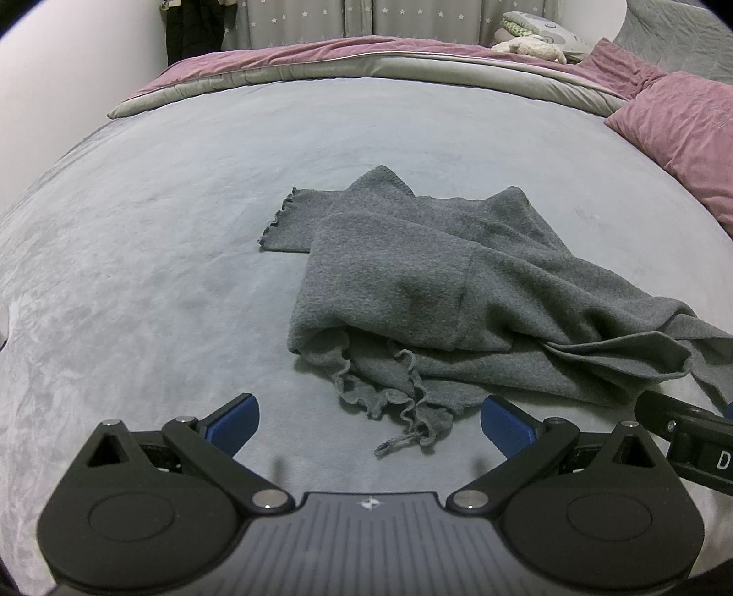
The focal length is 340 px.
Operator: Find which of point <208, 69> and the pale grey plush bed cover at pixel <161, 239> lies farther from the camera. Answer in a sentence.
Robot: Of the pair point <208, 69> and the pale grey plush bed cover at pixel <161, 239>, the one farther out is point <208, 69>.
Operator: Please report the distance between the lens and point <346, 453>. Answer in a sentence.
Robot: Point <346, 453> sits 18.1 centimeters from the camera.
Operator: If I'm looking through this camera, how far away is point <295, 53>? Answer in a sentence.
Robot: Point <295, 53> appears at a camera distance of 79.5 centimeters.
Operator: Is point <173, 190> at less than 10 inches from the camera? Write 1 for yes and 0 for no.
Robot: 0
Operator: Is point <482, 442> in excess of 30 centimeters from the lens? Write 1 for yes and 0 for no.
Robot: 0
